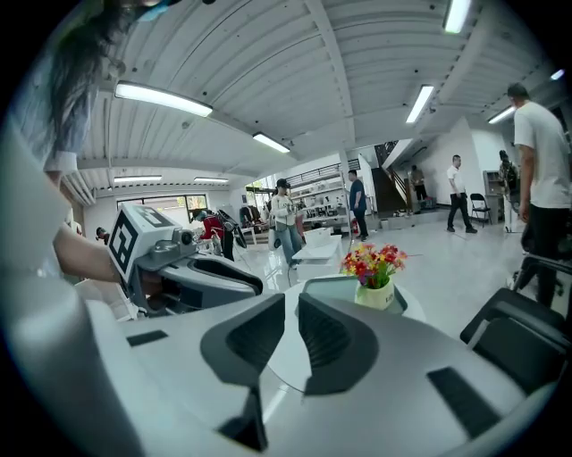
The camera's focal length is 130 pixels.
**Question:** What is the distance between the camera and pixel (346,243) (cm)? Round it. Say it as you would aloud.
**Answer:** Three hundred centimetres

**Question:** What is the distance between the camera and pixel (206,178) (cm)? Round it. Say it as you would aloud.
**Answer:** Three hundred forty-three centimetres

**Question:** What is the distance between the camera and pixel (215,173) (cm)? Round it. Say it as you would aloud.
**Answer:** Three hundred eighty-one centimetres

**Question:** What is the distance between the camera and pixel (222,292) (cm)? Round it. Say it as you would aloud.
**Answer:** Ten centimetres

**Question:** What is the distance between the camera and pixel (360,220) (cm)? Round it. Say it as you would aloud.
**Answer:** Two hundred eighty-nine centimetres

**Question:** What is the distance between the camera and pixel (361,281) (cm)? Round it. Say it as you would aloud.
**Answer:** Thirty centimetres

